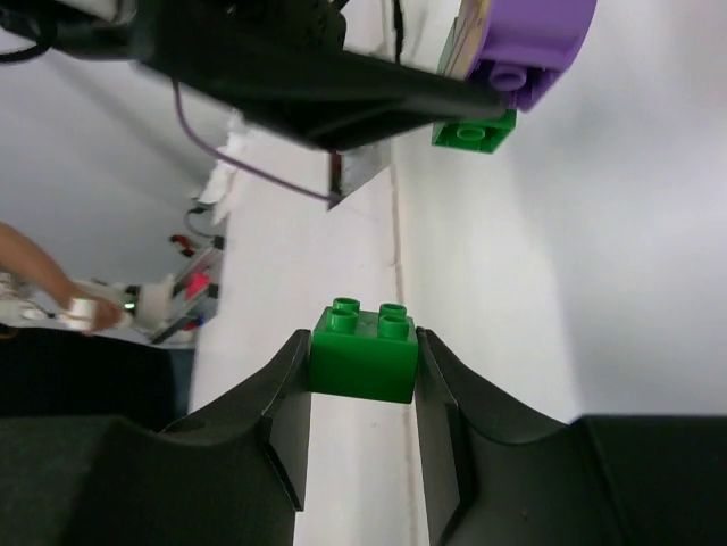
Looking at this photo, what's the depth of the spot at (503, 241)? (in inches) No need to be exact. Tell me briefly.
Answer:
The camera sees the spot at (503, 241) at a depth of 15 inches.
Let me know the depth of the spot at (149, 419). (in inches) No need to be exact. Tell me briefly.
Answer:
The estimated depth of the spot at (149, 419) from the camera is 34 inches.
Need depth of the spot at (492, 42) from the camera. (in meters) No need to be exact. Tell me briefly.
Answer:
The distance from the camera to the spot at (492, 42) is 0.14 meters.
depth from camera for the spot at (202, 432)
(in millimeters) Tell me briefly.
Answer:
The spot at (202, 432) is at a depth of 70 millimeters.
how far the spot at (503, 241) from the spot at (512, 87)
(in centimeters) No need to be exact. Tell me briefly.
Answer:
Going straight from the spot at (503, 241) to the spot at (512, 87) covers 22 centimeters.
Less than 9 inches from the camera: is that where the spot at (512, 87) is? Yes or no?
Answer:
yes
